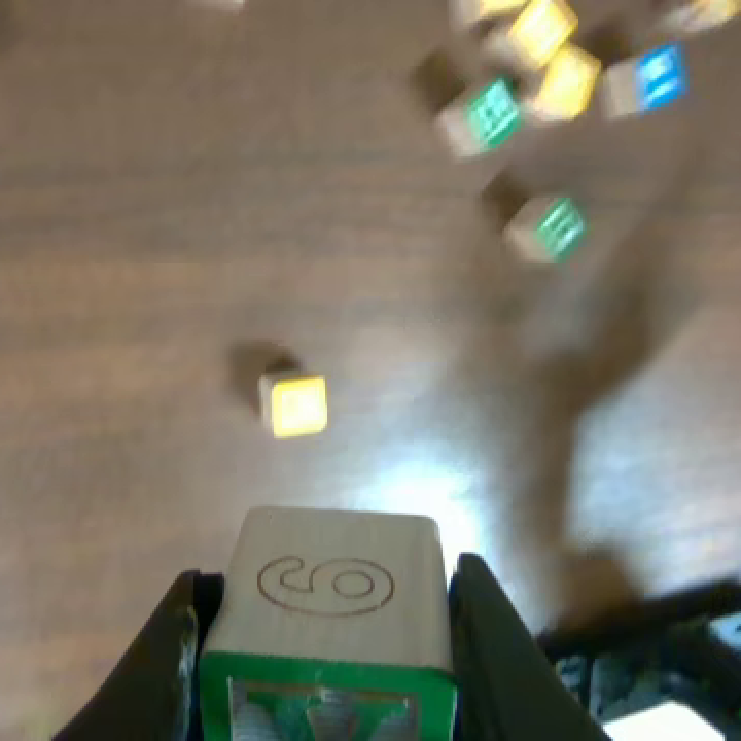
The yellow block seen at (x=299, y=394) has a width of 0.03 m.
